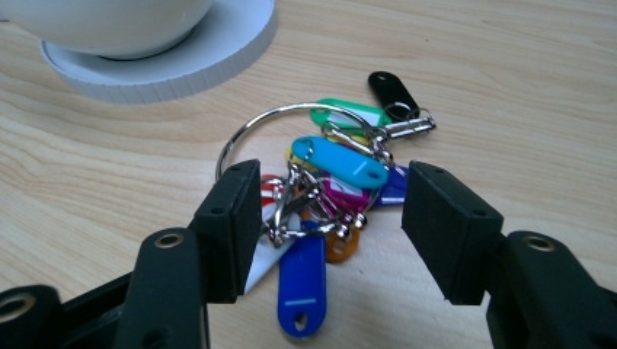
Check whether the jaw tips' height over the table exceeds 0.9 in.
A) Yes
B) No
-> A)
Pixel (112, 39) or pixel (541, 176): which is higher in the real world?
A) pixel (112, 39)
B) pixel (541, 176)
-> A)
